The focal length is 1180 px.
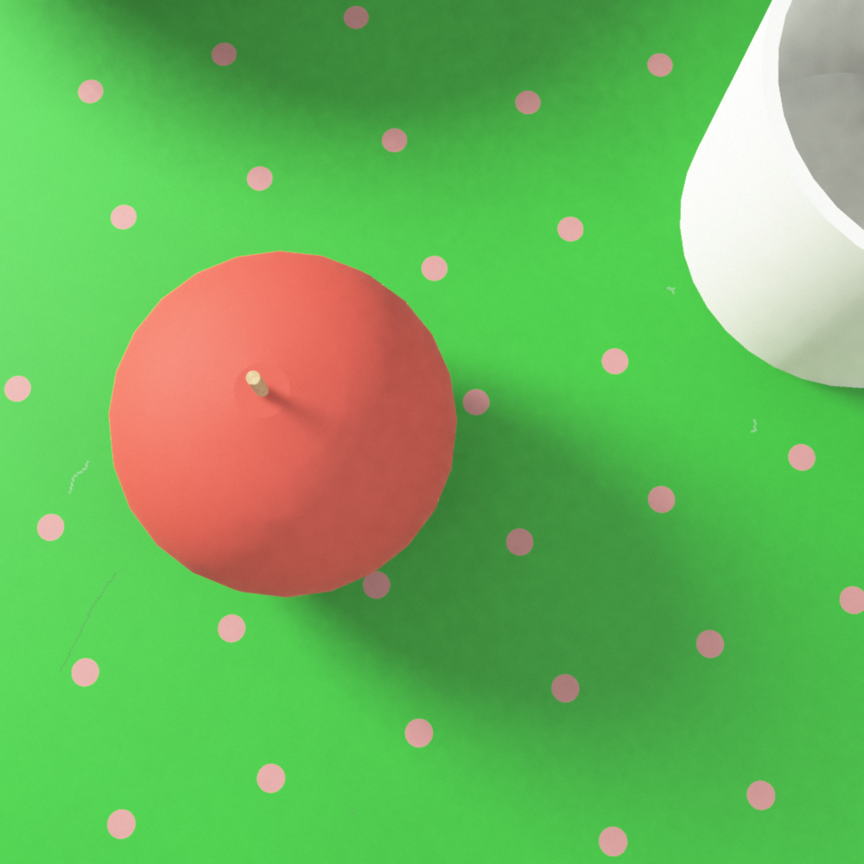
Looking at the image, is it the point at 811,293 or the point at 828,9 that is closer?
the point at 811,293

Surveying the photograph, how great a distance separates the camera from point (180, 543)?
0.746 ft

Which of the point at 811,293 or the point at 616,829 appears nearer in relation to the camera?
the point at 811,293

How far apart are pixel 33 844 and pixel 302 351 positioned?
0.441ft

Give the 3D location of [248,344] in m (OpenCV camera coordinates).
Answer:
(-0.034, -0.016, 0.217)

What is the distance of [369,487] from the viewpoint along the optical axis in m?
0.220

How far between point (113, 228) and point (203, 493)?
103 millimetres

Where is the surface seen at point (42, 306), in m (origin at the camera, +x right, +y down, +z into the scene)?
(-0.095, -0.031, 0.287)

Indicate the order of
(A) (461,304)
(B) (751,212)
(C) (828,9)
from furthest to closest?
(A) (461,304) → (C) (828,9) → (B) (751,212)

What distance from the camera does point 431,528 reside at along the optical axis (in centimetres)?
27.6

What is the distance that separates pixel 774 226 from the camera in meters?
0.229

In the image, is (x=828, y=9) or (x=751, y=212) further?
(x=828, y=9)

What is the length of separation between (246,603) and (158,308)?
76 mm

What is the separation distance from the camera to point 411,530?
23.7 centimetres

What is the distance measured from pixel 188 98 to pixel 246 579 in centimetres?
13.4

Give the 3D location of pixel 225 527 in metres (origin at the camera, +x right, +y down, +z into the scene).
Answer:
(-0.039, 0.018, 0.219)

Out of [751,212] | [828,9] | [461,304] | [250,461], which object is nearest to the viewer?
[250,461]

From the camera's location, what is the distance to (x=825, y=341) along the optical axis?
10.00 inches

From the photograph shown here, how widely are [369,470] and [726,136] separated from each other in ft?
0.335

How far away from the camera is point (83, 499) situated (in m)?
0.278

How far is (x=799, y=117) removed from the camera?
290mm

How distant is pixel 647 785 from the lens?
26.5cm

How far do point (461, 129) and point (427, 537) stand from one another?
0.103 meters
